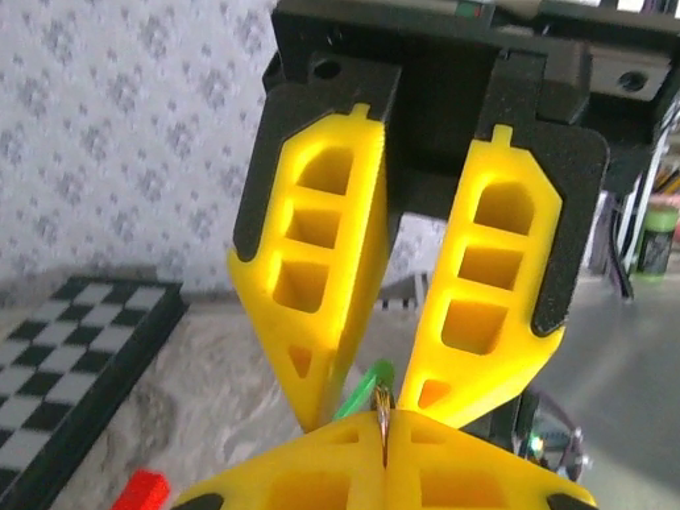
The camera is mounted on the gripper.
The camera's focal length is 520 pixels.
Prompt: For this image, determine the depth of the point at x=61, y=473.
Response: Maybe 536 mm.

Prompt: Roughly how much farther back than the point at x=480, y=305 is the point at x=15, y=418?
Response: The gap is 470 mm.

Prompt: From this vantage point, how far off is the point at x=98, y=96?
Response: Around 671 mm.

Prompt: Which of the point at x=552, y=500 or the point at x=37, y=356 is the shorter distance from the camera?
Response: The point at x=552, y=500 is nearer.

Prompt: Where along the depth axis is the point at x=115, y=459, counting from the camera?
Response: It's roughly 561 mm from the lens.

Prompt: Estimate the distance that separates the point at x=37, y=356 and the point at x=98, y=96.
Response: Close to 329 mm.

Prompt: How far apart are the point at x=480, y=305 and the point at x=115, y=459 in real space, point to point?
Response: I get 573 mm.

Prompt: Estimate how far the point at x=15, y=418 lies from the point at x=552, y=500 in the physical scene.
Response: roughly 639 mm

